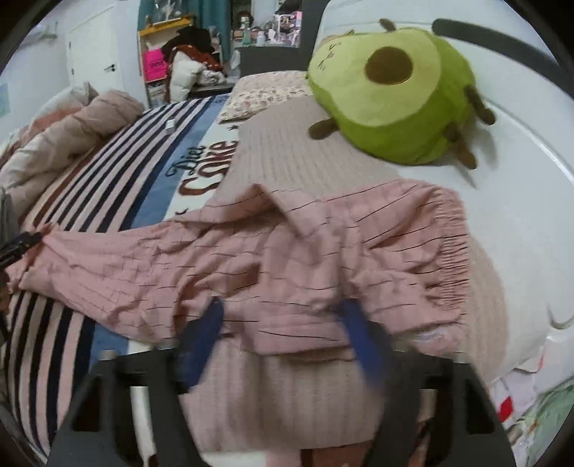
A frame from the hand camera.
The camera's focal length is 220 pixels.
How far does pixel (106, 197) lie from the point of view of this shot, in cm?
39.0 centimetres

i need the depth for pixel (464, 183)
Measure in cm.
22.9 centimetres

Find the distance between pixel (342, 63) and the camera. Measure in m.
0.292 metres

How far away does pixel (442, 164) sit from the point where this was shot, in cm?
25.8 centimetres

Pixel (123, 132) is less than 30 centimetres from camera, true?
No

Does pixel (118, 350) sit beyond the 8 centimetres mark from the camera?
Yes

